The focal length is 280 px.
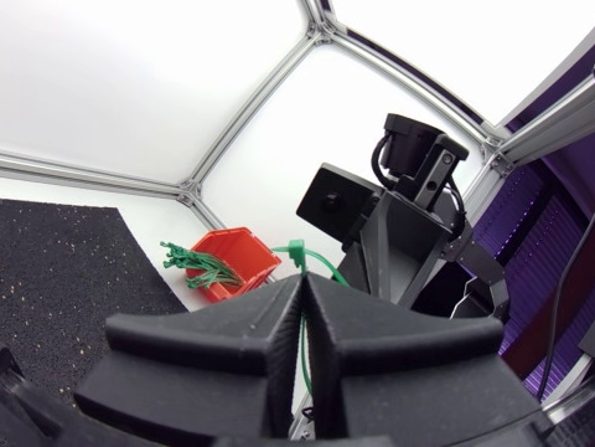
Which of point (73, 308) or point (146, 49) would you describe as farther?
point (146, 49)

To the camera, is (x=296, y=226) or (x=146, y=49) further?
(x=296, y=226)

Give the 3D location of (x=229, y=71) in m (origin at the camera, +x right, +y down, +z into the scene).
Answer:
(-0.200, -0.438, 0.716)

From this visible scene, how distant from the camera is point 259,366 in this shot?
3.9 cm

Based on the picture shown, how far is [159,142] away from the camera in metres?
0.707

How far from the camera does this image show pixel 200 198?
93.2 cm

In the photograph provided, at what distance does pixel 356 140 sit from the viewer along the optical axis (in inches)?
31.40

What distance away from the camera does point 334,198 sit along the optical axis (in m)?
0.202

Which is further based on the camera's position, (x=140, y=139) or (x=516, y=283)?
(x=516, y=283)

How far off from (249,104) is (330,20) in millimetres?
400

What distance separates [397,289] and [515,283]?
273.8 centimetres

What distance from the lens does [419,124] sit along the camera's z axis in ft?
0.717

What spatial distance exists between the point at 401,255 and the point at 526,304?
2.838 metres

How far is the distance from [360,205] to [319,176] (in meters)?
0.036

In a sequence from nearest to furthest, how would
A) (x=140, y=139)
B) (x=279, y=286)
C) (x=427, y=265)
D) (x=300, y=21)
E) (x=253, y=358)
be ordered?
(x=253, y=358) < (x=279, y=286) < (x=427, y=265) < (x=140, y=139) < (x=300, y=21)

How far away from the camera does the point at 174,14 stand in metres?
0.441

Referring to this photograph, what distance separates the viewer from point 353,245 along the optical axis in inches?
6.71

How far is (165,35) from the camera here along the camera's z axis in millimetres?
470

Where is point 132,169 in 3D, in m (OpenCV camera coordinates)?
(-0.471, -0.145, 0.690)

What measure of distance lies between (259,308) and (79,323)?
39.3cm

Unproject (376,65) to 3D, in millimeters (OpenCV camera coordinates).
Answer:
(247, -493, 758)

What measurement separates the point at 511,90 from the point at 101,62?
892mm

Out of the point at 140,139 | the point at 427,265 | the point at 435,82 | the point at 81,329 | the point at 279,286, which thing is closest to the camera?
the point at 279,286
